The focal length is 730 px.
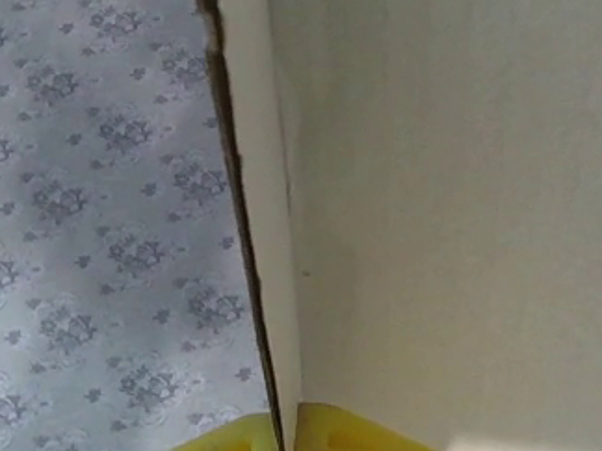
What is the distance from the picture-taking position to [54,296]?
0.642 meters

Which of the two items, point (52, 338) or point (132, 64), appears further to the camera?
point (132, 64)

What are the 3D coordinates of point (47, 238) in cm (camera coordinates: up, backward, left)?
(-1.2, -65.2, 22.9)

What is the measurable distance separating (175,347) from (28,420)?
0.446 ft

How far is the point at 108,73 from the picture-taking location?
0.687 meters

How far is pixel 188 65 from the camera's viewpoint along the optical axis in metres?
0.693

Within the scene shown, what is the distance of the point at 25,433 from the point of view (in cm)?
61.7

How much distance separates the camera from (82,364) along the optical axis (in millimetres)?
631

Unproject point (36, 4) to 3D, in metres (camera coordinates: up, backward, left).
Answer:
(0.219, -0.697, 0.262)

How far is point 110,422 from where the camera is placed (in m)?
0.623

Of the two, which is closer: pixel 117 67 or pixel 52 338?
pixel 52 338

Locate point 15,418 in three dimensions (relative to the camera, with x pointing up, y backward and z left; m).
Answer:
(-0.163, -0.619, 0.242)

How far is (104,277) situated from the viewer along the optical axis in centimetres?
64.8

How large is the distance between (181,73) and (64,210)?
171mm

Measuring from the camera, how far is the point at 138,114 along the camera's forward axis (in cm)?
68.1

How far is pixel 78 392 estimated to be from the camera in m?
0.626

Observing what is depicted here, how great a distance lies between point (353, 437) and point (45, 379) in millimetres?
597

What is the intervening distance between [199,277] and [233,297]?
0.035 m

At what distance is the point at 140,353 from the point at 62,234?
12.9 cm

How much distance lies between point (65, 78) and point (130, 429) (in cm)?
33.0
